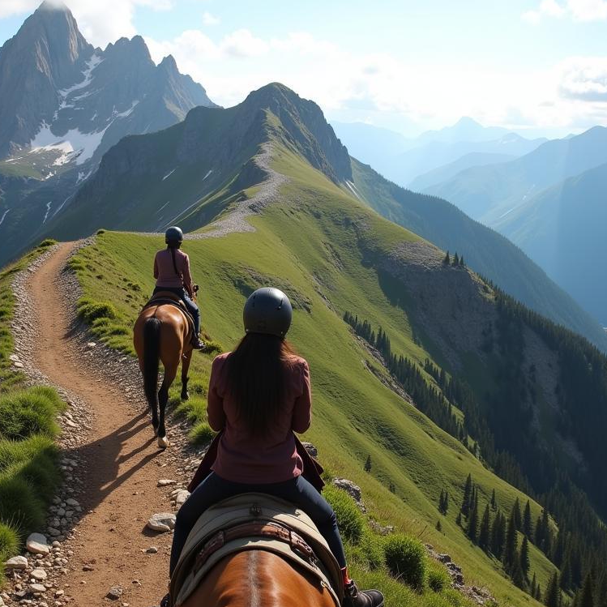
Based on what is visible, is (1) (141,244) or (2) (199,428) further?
(1) (141,244)

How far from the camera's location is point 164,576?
977 cm

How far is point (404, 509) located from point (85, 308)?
1417 inches

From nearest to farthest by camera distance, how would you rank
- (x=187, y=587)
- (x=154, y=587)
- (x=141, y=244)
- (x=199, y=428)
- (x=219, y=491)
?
(x=187, y=587), (x=219, y=491), (x=154, y=587), (x=199, y=428), (x=141, y=244)

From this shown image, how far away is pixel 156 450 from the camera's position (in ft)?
48.3

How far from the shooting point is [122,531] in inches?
438

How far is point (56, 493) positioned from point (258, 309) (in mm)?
8486

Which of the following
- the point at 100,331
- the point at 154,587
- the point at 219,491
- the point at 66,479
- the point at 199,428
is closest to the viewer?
the point at 219,491

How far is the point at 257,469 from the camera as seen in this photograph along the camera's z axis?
6.05m

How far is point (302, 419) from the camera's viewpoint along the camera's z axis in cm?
638

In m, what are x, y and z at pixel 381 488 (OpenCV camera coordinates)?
(9.52, 22.66, 64.04)

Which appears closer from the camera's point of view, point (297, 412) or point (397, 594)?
point (297, 412)

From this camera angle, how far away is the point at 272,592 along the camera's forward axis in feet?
14.3

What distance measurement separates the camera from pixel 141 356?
49.2ft

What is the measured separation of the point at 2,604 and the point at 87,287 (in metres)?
26.5

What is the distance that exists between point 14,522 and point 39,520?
20.4 inches

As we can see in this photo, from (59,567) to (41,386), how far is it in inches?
318

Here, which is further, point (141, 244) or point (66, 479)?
point (141, 244)

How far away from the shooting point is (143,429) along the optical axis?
15962 mm

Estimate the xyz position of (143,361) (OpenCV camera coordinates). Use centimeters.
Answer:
(-445, 163, 1488)

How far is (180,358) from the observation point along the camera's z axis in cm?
1645

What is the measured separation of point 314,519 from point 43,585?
5.87 metres

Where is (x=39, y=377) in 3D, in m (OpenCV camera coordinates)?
(-9.07, 2.57, 18.37)
